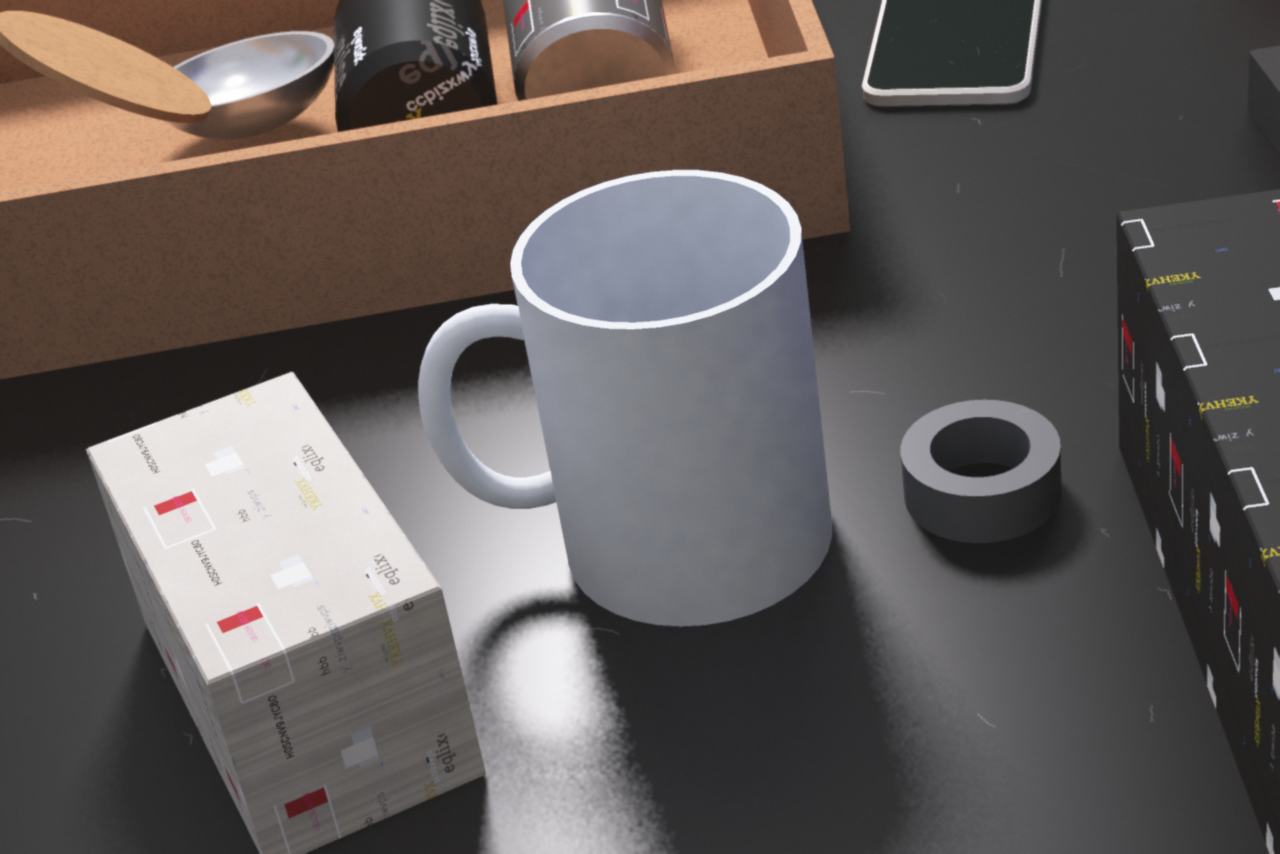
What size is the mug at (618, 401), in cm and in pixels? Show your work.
True span ≈ 13.6 cm
Edges: (596, 186), (642, 621)
Apparent span = √((642 - 596)² + (621 - 186)²) = 437 px
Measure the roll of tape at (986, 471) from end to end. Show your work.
True span ≈ 4.9 cm
Edges: (902, 471), (1060, 471)
Apparent span = 1060 - 902 = 158 px
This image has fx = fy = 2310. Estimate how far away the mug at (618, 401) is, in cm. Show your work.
Depth = focal length × true span / apparent span = 2310 × 13.6 / 437 = 71.9 cm
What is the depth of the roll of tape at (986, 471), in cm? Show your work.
Depth = focal length × true span / apparent span = 2310 × 4.9 / 158 = 71.6 cm
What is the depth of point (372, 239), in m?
0.869
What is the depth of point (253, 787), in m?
0.640
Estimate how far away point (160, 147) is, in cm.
101.5
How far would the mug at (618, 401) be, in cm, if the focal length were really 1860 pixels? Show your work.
Depth = focal length × true span / apparent span = 1860 × 13.6 / 437 = 57.9 cm
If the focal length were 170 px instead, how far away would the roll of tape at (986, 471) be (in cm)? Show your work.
Depth = focal length × true span / apparent span = 170 × 4.9 / 158 = 5.3 cm
